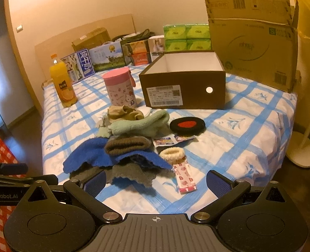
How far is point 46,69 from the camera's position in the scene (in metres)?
1.395

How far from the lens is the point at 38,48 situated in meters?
1.247

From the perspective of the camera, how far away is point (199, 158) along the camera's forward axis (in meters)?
0.304

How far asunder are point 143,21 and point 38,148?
202.7 cm

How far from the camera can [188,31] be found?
0.686 metres

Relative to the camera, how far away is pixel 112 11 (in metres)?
1.614

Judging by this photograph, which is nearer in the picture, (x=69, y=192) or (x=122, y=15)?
(x=69, y=192)

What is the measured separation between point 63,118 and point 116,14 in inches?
72.65

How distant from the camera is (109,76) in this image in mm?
445

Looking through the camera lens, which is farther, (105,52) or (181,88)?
(105,52)

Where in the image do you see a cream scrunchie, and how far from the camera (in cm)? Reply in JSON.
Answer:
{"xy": [172, 153], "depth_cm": 31.5}

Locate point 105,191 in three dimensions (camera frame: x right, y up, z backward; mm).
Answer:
(-98, -127, -277)

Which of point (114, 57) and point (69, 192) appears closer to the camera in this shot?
point (69, 192)

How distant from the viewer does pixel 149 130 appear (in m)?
0.349

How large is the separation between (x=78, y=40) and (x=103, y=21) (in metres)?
0.450

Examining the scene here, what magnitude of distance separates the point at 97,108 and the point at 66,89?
0.224 meters

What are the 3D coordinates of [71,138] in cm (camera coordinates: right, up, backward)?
(-27.0, -3.7, -44.9)

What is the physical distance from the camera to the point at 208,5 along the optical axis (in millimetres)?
521
